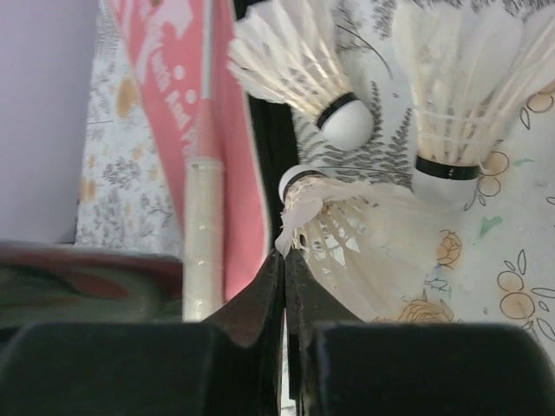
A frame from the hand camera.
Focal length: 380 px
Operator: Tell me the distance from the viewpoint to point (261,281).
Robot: Roughly 108 mm.
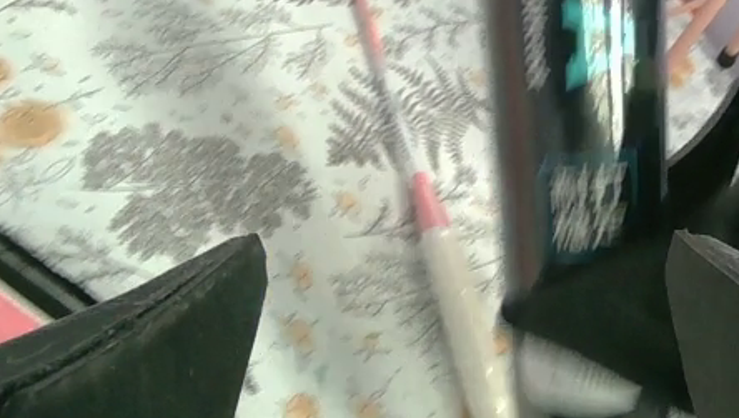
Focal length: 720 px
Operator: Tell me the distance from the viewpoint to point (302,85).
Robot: Roughly 501 mm.
